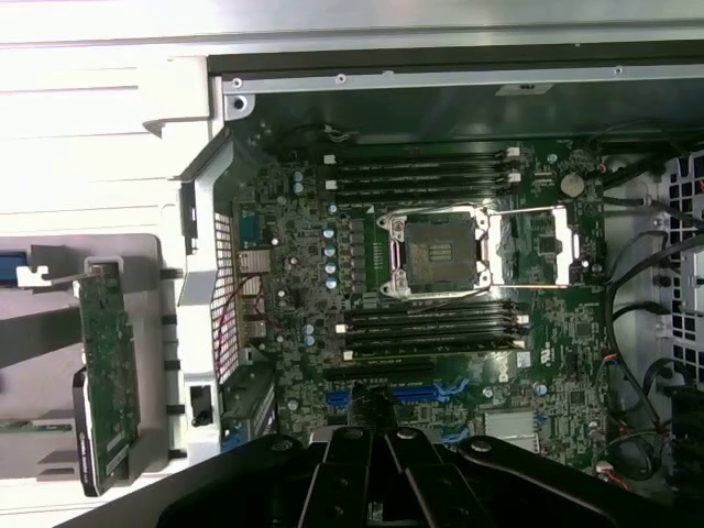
depth to point x=548, y=327 - 36.6 centimeters
depth to point x=106, y=260 - 32.9 centimeters
depth to point x=265, y=244 - 35.4 centimeters
depth to point x=204, y=242 - 22.2 centimeters
depth to point x=617, y=281 - 34.8 centimeters
depth to point x=440, y=270 - 36.0 centimeters
point x=222, y=157 z-depth - 22.1 centimeters
Euclidean distance point x=222, y=157 to point x=617, y=281 - 31.6 centimeters
